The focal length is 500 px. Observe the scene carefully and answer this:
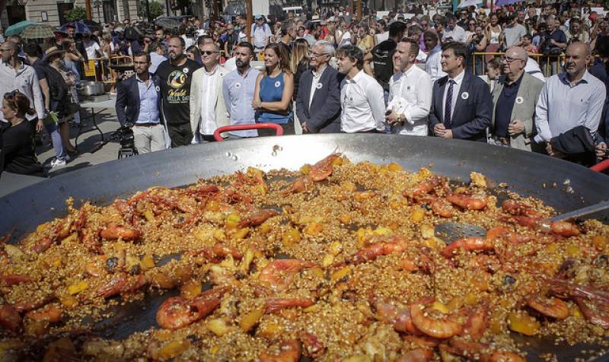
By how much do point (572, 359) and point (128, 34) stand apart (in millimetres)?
24397

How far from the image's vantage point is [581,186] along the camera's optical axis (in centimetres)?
434

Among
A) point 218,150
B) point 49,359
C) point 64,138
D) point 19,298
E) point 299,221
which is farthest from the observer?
point 64,138

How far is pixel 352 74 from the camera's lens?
6574 mm

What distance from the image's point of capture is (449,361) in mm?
2750

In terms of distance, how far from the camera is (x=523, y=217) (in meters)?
4.28

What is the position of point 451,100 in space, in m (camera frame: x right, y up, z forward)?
(1.82, 0.99, 6.13)

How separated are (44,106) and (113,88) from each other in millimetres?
8398

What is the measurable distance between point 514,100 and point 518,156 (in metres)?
1.39

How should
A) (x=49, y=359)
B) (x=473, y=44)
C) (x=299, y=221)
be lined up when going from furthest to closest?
1. (x=473, y=44)
2. (x=299, y=221)
3. (x=49, y=359)

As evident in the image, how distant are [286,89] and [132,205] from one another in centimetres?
322

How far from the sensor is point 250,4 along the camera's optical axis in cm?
1528

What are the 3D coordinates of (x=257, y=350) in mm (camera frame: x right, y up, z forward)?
(-280, -1016, 2963)

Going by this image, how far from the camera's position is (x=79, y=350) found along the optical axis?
2.94m

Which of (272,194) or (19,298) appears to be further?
(272,194)

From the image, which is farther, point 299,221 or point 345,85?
point 345,85

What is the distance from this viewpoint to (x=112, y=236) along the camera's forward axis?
434 centimetres

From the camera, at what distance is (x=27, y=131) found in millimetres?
6836

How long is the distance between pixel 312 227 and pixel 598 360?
2.58m

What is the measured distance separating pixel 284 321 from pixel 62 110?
904 centimetres

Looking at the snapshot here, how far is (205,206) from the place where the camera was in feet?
16.2

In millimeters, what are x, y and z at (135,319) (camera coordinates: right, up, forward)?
(-1146, -935, 3357)
